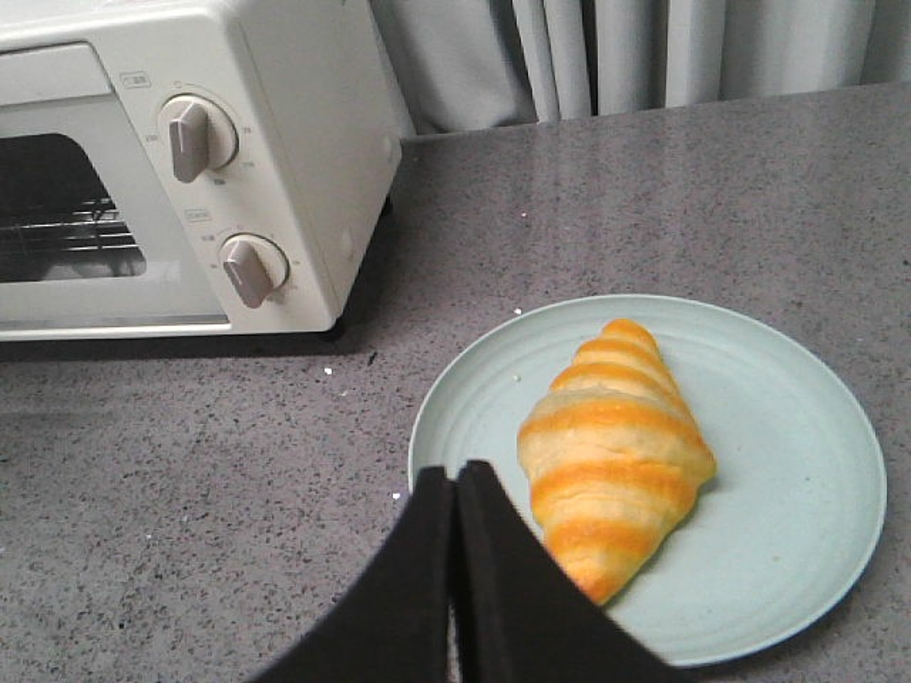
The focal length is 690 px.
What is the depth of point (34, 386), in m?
0.446
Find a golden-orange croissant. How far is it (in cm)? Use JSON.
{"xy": [615, 456], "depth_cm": 28.6}
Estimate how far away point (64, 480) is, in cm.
38.2
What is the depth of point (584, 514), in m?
0.278
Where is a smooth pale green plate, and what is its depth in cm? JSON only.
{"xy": [776, 541], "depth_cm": 29.1}
